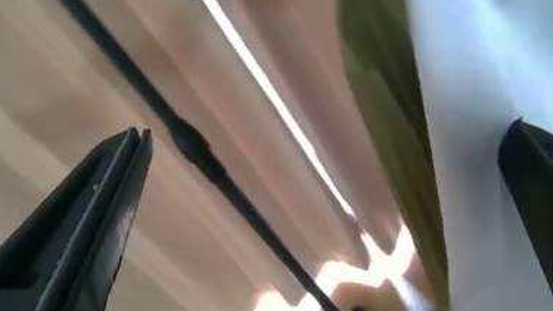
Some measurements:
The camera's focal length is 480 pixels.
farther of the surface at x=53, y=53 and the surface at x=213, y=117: surface at x=213, y=117
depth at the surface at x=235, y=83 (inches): 35.0
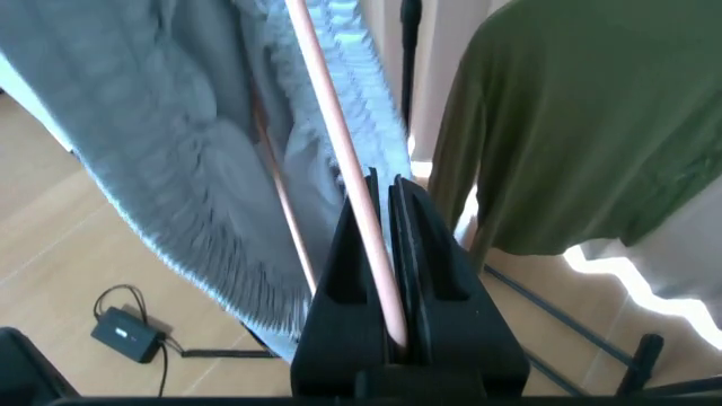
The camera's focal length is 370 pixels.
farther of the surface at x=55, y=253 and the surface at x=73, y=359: surface at x=55, y=253
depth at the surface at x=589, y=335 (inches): 40.7
